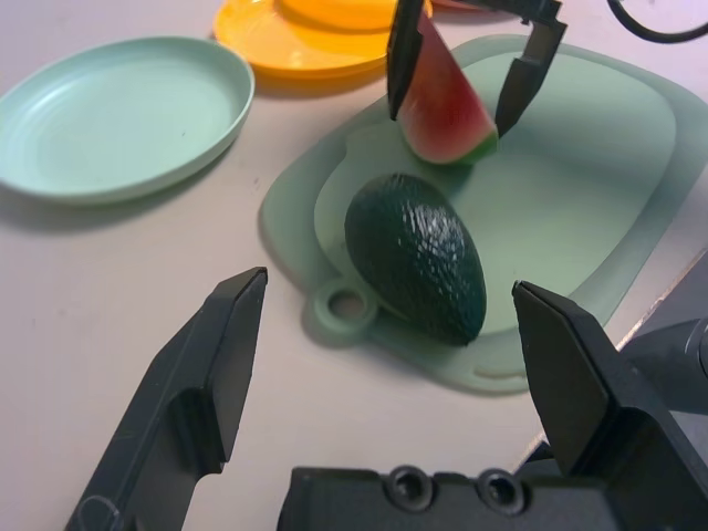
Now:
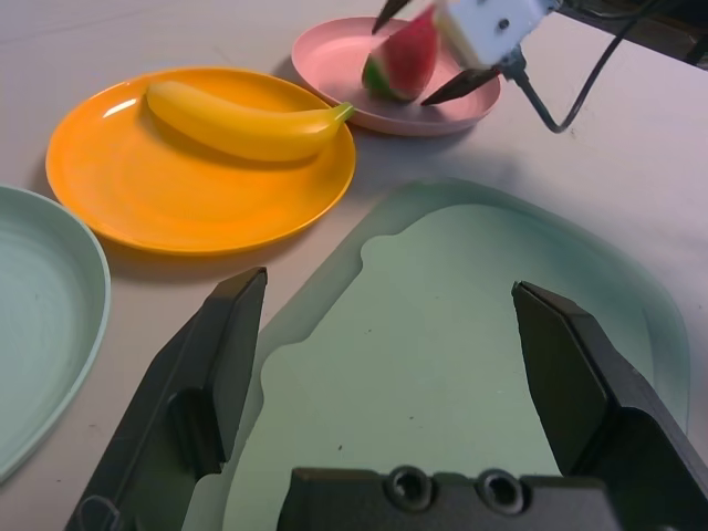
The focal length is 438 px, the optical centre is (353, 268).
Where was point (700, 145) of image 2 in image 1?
out of view
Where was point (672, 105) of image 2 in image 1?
out of view
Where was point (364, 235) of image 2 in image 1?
hidden
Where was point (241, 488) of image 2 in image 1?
[328, 213]
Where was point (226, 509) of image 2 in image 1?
[317, 222]
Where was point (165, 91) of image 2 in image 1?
out of view
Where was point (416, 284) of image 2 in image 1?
hidden
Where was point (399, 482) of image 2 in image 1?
on the gripper
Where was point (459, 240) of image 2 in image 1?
hidden
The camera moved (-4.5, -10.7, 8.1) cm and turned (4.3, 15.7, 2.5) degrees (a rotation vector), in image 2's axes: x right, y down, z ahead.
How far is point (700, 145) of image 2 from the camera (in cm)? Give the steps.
Same point in image 1: out of view, so can't triangulate
Depth ~ 41.9 cm
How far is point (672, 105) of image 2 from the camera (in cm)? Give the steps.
Same point in image 1: out of view, so can't triangulate
Depth ~ 46.5 cm
